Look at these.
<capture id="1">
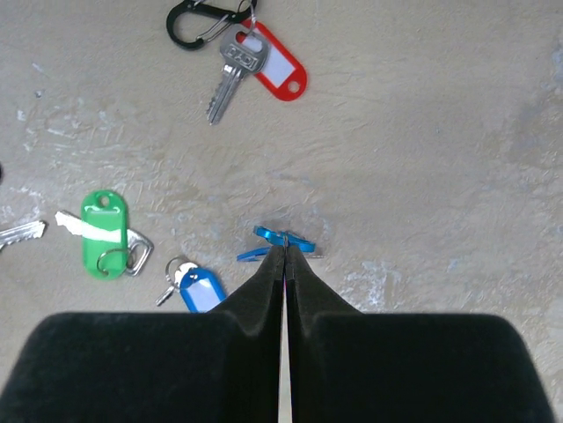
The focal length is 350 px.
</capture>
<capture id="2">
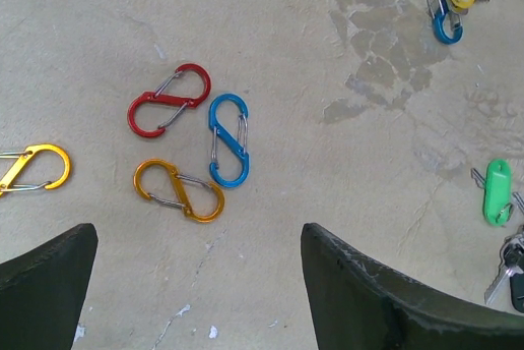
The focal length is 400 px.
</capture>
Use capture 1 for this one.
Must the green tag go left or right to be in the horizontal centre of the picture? Right
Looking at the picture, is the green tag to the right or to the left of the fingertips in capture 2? Right
